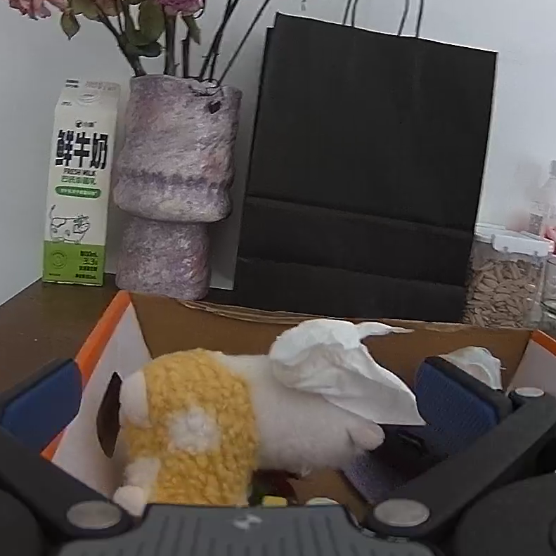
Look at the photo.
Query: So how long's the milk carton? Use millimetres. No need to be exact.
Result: 232
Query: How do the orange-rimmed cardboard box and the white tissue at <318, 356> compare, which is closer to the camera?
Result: white tissue
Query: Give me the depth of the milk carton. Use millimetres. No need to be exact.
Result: 563
